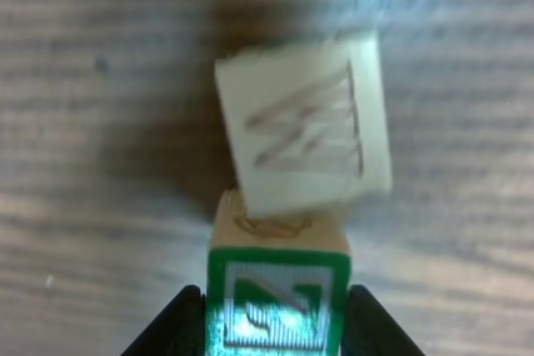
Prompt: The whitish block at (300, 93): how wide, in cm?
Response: 2.9 cm

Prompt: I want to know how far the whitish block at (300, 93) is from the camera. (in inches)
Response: 2.9 in

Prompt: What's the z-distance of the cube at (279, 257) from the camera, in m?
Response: 0.084 m

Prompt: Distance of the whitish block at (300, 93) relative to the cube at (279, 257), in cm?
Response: 3.4 cm

